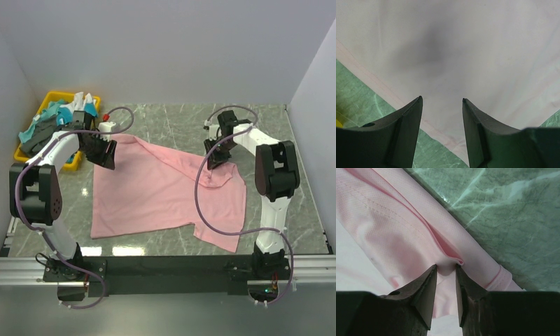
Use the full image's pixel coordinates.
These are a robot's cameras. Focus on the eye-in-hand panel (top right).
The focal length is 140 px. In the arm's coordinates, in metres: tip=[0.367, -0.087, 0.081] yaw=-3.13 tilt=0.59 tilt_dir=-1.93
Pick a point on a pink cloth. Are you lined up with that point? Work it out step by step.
Pink cloth: pixel (451, 45)
Spot straight below the gripper: (433, 81)
Offset right in the image ≈ 0.028 m
Offset up in the image ≈ 0.055 m
Image right, in the arm's axes = (cos(yaw), sin(yaw)) = (cos(-3.13), sin(-3.13)) = (-1.000, -0.012)
Image up, in the arm's axes = (-sin(yaw), cos(yaw)) = (0.012, -1.000)
Move = offset right * image right + offset up * image up = 0.028 * (-1.000, -0.012) + 0.055 * (0.012, -1.000) = (-0.027, -0.055) m
New position = tip + move = (0.367, -0.087) + (-0.027, -0.055) = (0.340, -0.142) m
Length of the move = sqrt((-0.027)^2 + (-0.055)^2) = 0.061 m
Lined up (within 0.02 m)? 0.061 >= 0.02, so no
